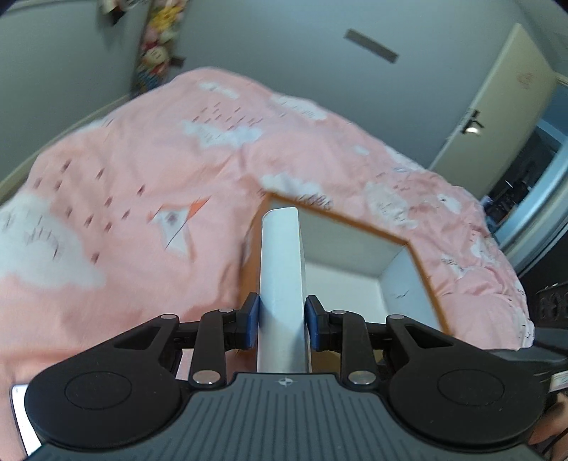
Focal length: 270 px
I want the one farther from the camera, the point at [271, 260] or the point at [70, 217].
point at [70, 217]
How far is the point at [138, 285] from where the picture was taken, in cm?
30.8
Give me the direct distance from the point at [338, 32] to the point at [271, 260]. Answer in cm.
202.2
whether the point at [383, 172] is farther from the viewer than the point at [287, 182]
yes
